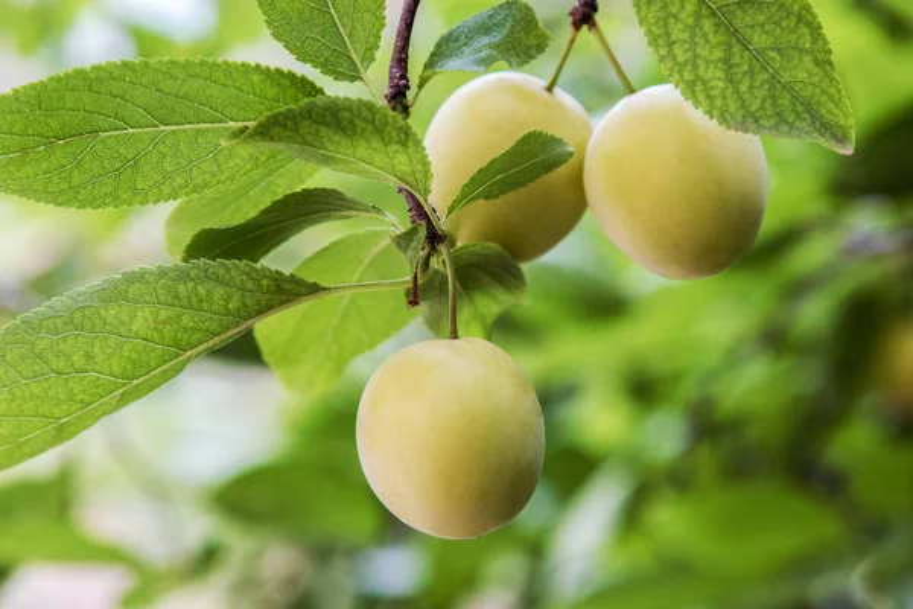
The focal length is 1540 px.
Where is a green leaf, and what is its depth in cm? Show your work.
Pixel: (277, 226)
Edges: (184, 255), (382, 210)
Apparent span = √((382 - 184)² + (255 - 210)²) = 203 px
Real span ≈ 3.7 cm
Depth = focal length × real span / apparent span = 1540 × 3.7 / 203 = 28.1 cm
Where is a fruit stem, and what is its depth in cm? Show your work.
Pixel: (451, 288)
Edges: (446, 242), (455, 338)
Apparent span = √((455 - 446)² + (338 - 242)²) = 96 px
Real span ≈ 1.7 cm
Depth = focal length × real span / apparent span = 1540 × 1.7 / 96 = 27.3 cm
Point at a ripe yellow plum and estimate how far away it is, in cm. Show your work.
Pixel: (451, 437)
Edges: (426, 341), (477, 536)
Apparent span = √((477 - 426)² + (536 - 341)²) = 202 px
Real span ≈ 3.5 cm
Depth = focal length × real span / apparent span = 1540 × 3.5 / 202 = 26.7 cm
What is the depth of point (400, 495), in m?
0.270
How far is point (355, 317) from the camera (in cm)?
31.6
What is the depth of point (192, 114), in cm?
26.6
